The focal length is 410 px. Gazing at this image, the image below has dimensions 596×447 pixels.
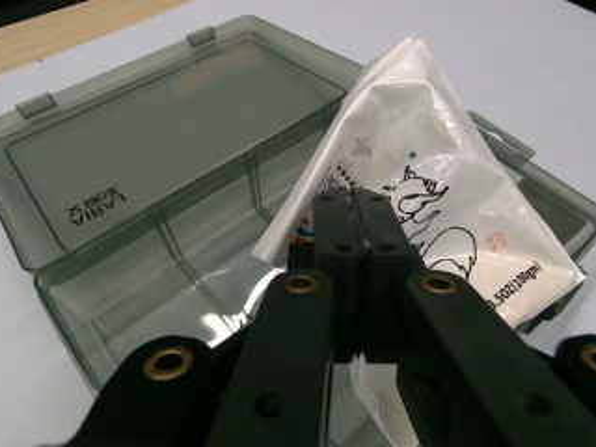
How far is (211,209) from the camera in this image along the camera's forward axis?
7.80 inches

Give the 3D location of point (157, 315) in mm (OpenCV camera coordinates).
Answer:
(-62, 41, 182)

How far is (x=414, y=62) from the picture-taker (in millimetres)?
100

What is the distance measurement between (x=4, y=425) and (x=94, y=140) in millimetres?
147

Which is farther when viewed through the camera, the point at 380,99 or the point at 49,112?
the point at 49,112

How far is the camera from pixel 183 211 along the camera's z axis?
0.183 metres

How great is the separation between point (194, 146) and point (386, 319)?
0.194 m

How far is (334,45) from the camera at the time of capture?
30.3cm

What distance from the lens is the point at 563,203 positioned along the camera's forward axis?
0.175m

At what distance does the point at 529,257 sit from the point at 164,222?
0.462 ft

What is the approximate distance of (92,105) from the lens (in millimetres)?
253

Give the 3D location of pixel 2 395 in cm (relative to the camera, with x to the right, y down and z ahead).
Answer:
(-11.5, 6.7, 16.4)

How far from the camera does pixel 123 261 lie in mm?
178

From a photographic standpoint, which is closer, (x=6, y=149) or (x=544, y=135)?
(x=6, y=149)

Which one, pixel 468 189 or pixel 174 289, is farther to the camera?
pixel 174 289

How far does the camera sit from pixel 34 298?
0.188m

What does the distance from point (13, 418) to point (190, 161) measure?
139 mm

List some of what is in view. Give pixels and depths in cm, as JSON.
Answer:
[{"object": "white sachet", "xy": [421, 196], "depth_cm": 10.1}]
